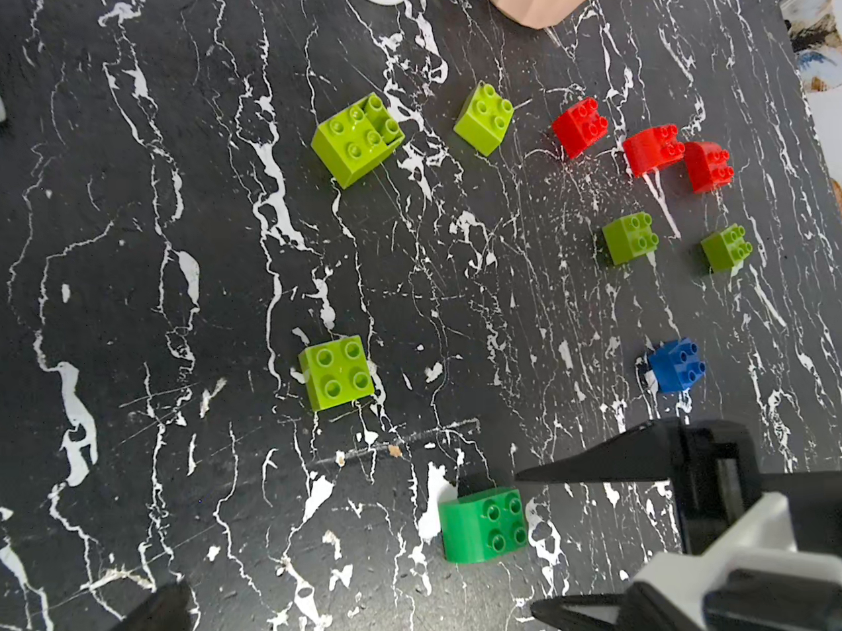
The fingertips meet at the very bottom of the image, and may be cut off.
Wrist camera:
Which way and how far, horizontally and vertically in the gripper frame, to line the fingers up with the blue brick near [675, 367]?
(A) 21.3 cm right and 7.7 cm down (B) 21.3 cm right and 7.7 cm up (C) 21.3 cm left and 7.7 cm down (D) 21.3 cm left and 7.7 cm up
A
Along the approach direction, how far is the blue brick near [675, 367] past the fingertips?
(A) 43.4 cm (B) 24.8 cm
B
